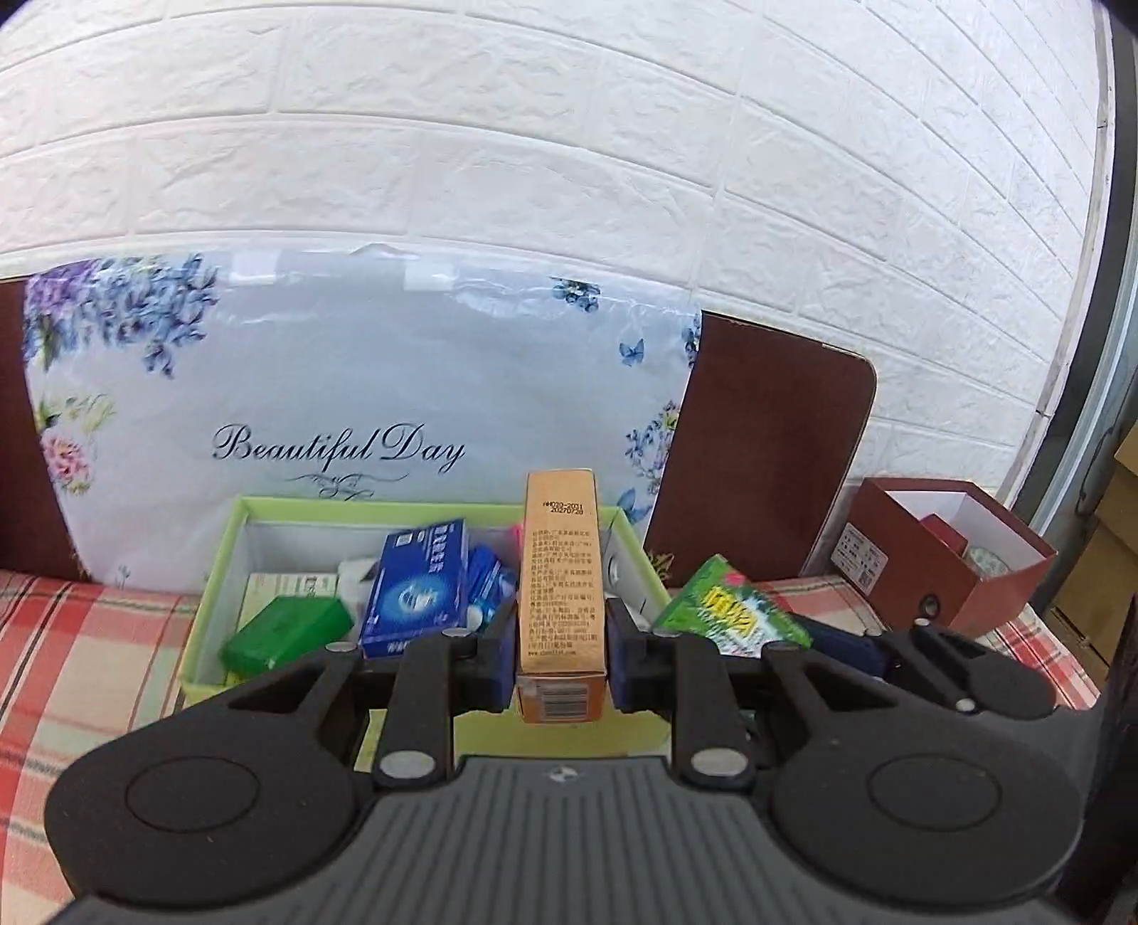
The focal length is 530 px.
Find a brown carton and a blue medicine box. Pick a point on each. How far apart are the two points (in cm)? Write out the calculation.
Brown carton: at (562, 595), depth ≈ 14.0 cm
Blue medicine box: at (420, 583), depth ≈ 29.3 cm
Gap across the image ≈ 8.6 cm
Depth gap = 29.3 - 14.0 = 15.3 cm
Straight-line distance = √(gap across the image² + depth gap²) = √(8.6² + 15.3²) = 17.6 cm
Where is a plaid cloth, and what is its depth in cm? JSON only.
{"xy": [823, 598], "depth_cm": 47.8}
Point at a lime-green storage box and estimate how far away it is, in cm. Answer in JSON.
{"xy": [270, 534], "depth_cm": 33.1}
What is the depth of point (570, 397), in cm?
35.0
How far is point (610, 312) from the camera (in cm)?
32.8
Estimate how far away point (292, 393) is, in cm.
29.5
